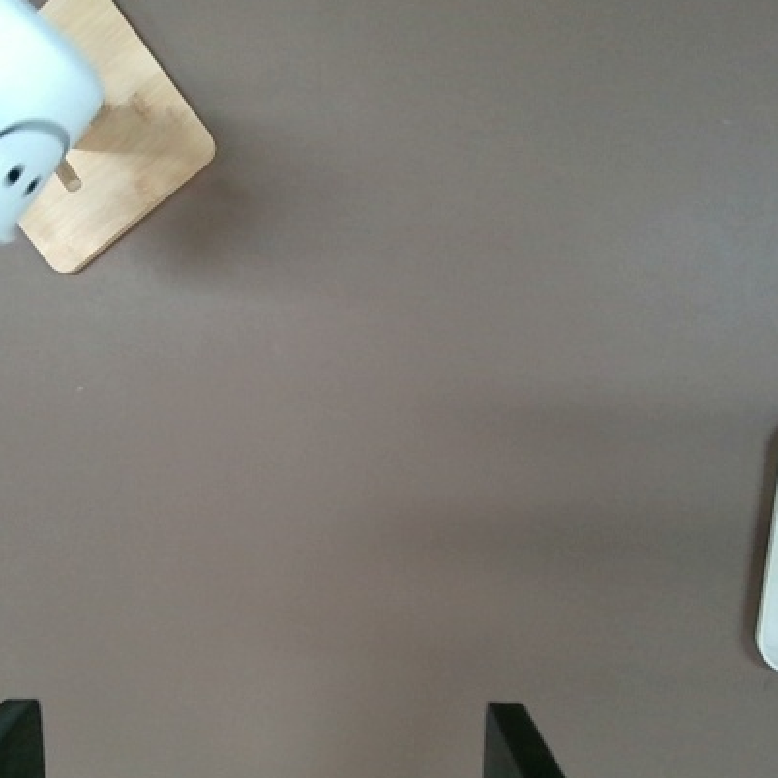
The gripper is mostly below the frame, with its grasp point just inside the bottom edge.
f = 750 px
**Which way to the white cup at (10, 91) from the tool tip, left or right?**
Left, I think.

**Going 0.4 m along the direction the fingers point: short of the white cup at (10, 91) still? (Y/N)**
N

